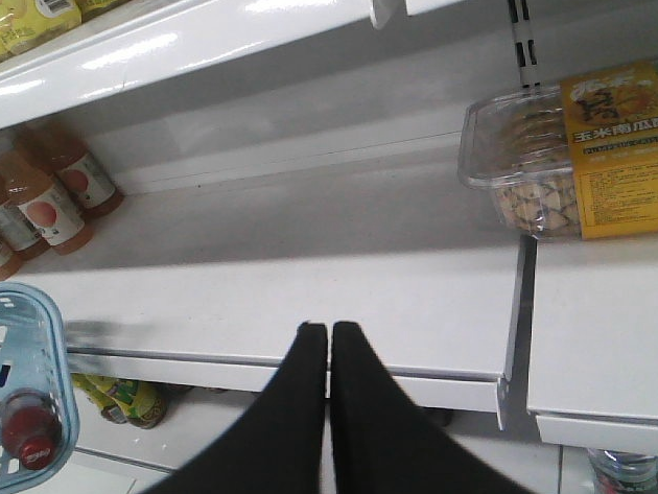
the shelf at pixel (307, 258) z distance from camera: 59.2 centimetres
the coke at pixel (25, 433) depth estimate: 51.7 centimetres
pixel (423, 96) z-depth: 62.7 centimetres
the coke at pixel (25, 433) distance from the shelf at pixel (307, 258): 33.2 centimetres
